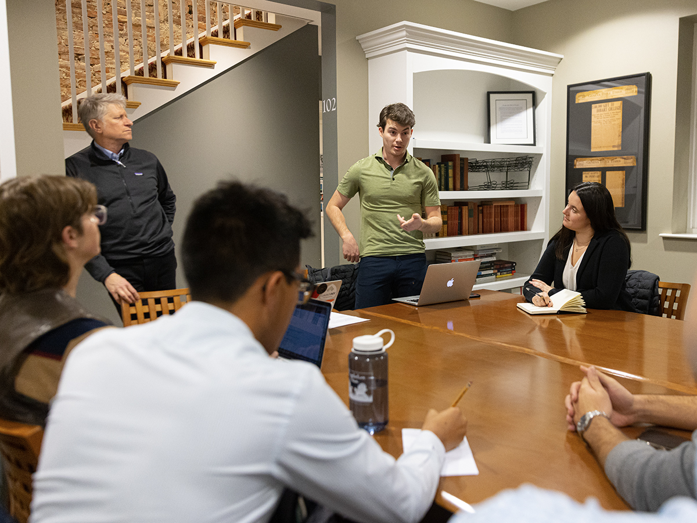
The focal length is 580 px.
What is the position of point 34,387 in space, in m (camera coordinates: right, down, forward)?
(-0.64, 0.26, 1.21)

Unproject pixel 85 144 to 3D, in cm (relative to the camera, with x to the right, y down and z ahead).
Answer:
(-176, -78, 394)

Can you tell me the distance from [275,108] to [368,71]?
48.7 inches

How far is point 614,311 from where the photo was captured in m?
2.55

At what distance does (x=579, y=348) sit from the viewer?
1971 mm

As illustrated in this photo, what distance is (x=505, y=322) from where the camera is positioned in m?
2.39

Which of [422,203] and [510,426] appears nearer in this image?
[510,426]

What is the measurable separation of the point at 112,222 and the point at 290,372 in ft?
8.00

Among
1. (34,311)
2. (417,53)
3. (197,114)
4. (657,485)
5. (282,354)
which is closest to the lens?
(657,485)

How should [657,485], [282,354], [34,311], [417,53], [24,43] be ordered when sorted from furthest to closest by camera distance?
[417,53] > [24,43] > [282,354] > [34,311] > [657,485]

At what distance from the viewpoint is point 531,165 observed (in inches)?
199

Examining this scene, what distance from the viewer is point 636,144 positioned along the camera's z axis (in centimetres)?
444

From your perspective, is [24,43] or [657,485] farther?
[24,43]

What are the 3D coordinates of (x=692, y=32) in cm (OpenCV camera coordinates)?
(262, -175, 427)

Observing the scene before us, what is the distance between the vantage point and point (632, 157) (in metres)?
4.46

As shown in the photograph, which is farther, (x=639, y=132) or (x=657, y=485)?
(x=639, y=132)

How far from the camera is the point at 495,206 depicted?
195 inches

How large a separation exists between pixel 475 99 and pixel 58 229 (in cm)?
425

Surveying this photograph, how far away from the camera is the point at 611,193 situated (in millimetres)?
4674

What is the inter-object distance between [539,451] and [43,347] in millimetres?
1059

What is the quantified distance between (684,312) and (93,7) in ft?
16.8

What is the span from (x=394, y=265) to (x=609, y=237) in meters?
1.18

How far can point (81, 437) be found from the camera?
2.69 feet
